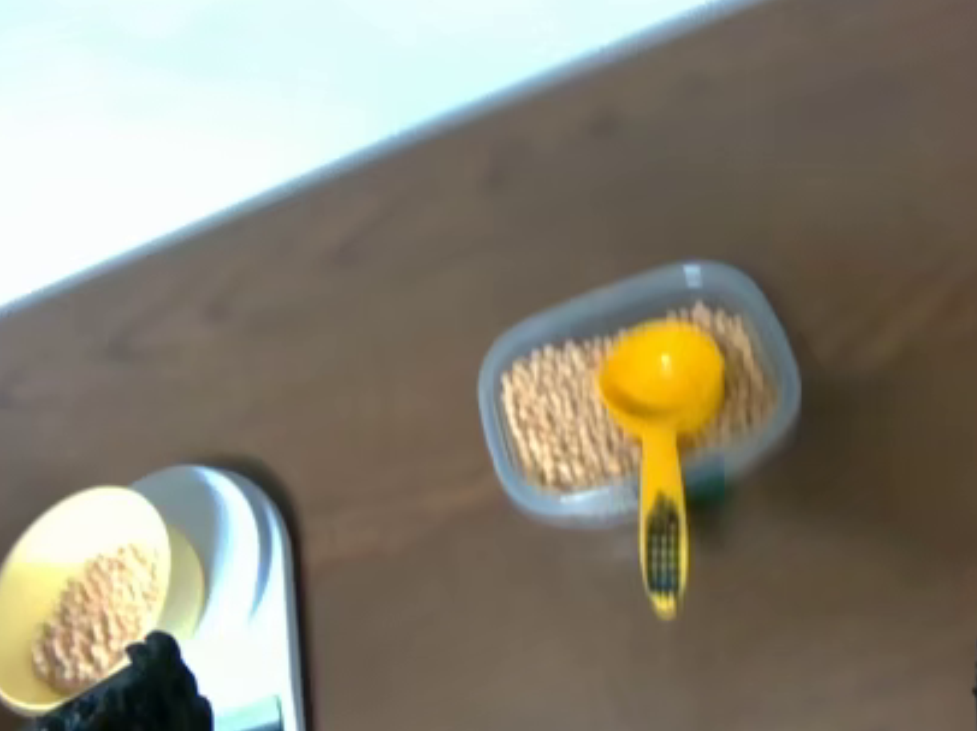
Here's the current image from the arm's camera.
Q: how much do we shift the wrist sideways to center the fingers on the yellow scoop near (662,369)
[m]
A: 0.051 m right, more or less.
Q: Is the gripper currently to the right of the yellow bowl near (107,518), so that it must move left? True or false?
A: true
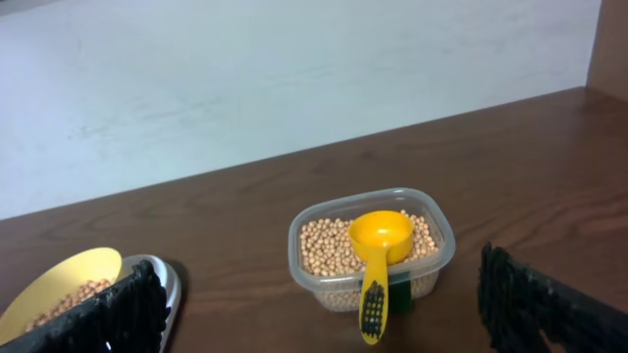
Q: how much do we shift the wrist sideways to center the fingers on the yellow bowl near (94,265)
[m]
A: 0.258 m left, more or less.
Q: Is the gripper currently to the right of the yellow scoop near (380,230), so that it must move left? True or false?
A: false
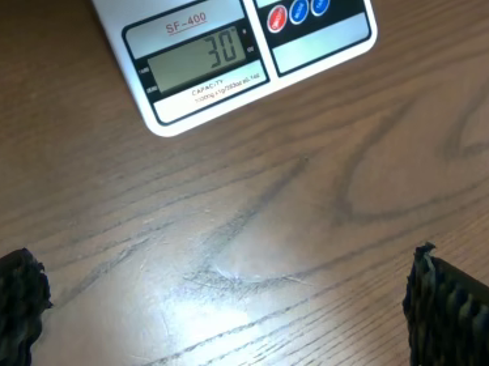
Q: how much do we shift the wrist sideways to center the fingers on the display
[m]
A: 0.008 m left, more or less.
